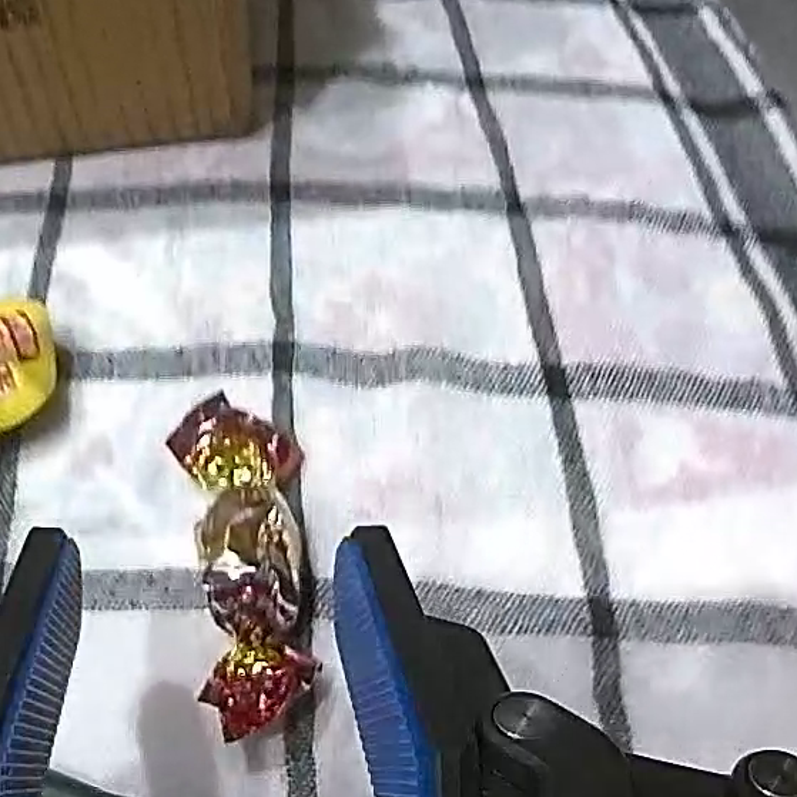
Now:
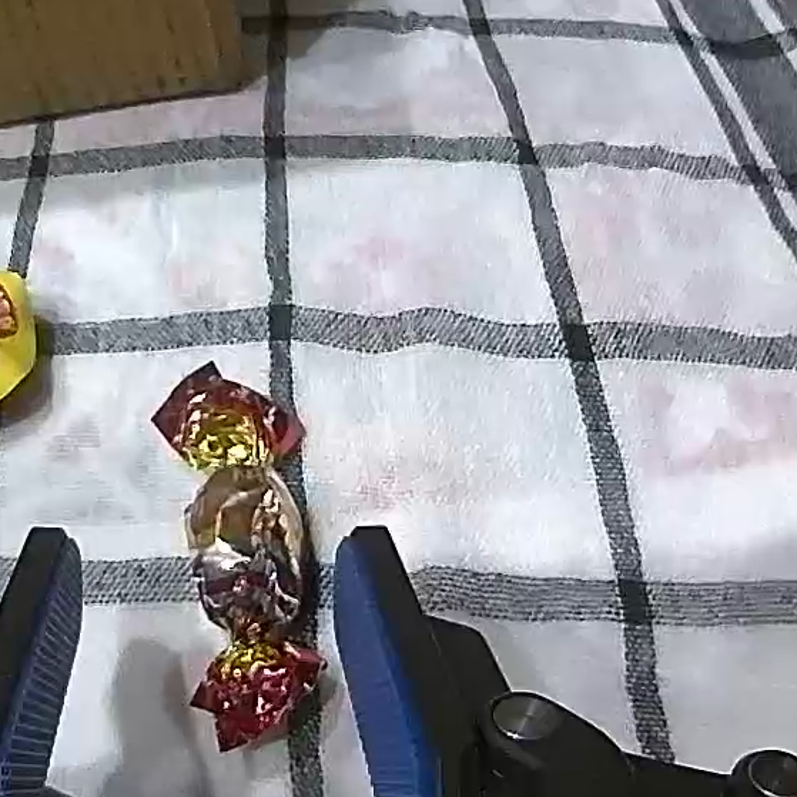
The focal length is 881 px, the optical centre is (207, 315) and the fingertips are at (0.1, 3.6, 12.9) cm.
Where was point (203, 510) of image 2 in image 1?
[213, 525]
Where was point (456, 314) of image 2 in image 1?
[445, 353]
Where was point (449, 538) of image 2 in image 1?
[433, 558]
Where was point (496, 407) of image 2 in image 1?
[479, 438]
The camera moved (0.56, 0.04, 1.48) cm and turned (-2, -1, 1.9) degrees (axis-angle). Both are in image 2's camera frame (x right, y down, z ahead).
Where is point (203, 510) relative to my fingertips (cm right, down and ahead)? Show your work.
Match in image 1: (213, 525)
Lens distortion: small
With the camera's turn undone = (213, 525) rotated by (2, 1, -1.9) degrees = (235, 492)
Disparity in x = 235 − 203 = 32 px
Pixels from centre = 235 − 207 = 28 px
Depth = (focal length × move right − pixels from centre × move ahead) ÷ disparity = (881 × 0.56 − 28 × 1.48) ÷ 32 = (493.36 − 41.44) ÷ 32 = 451.92 ÷ 32 = 14.1 cm
Right of the camera = (x − centre x) × depth ÷ focal length = (203 − 207) × 14.1 ÷ 881 = -0.1 cm
Down from the camera = (y − centre y) × depth ÷ focal length = (510 − 315) × 14.1 ÷ 881 = 3.1 cm
Offset = (right, down, depth) − fingertips = (-0.1, 3.1, 14.1) − (0.1, 3.6, 12.9) = (-0.2, -0.5, 1.2) cm
Between the fingers? maybe
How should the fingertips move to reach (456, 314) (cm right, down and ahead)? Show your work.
Match in image 1: (445, 353)
Lens distortion: small
With the camera's turn undone = (445, 353) rotated by (2, 1, -1.9) degrees = (462, 314)
Disparity in x = 462 − 456 = 6 px, too small to triangulate
Depth by eye ≈ 17.2 cm
Right of the camera = (x − centre x) × depth ÷ focal length = (456 − 207) × 17.2 ÷ 881 = 4.9 cm
Down from the camera = (y − centre y) × depth ÷ focal length = (314 − 315) × 17.2 ÷ 881 = 0.0 cm
Offset = (right, down, depth) − fingertips = (4.9, 0.0, 17.2) − (0.1, 3.6, 12.9) = (4.8, -3.6, 4.3) cm
Between the fingers? no
